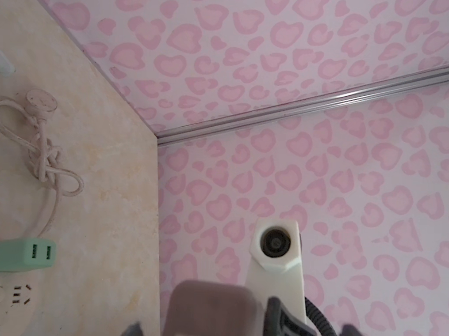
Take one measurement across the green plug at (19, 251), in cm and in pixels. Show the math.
Physical size ~ 2.9 cm
Edges: (18, 239), (21, 271)
Size in the image = sqrt((21 - 18)**2 + (271 - 239)**2) = 32 px
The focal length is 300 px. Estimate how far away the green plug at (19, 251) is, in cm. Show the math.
Depth = focal length * physical size / size in the image = 300 * 2.9 / 32 = 27.2 cm
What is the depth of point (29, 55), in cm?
43.2
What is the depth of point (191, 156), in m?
0.895
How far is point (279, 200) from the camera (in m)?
0.804
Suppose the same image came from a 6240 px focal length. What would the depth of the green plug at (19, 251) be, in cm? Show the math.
Depth = focal length * physical size / size in the image = 6240 * 2.9 / 32 = 565.5 cm
